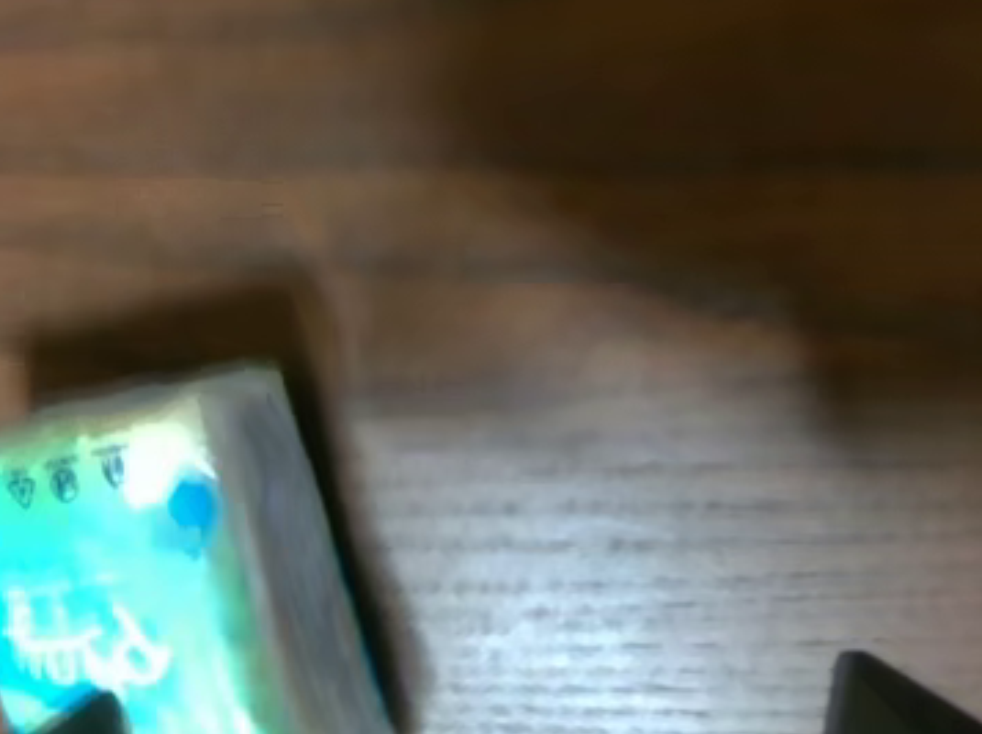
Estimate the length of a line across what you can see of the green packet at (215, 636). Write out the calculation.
Physical size: about 5.3 cm
Edge pixels: (0, 705), (348, 595)
Size in the image = sqrt((348 - 0)^2 + (705 - 595)^2) = 365 px
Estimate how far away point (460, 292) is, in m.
0.127
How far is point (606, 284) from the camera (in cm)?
12.2
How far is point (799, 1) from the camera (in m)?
0.108
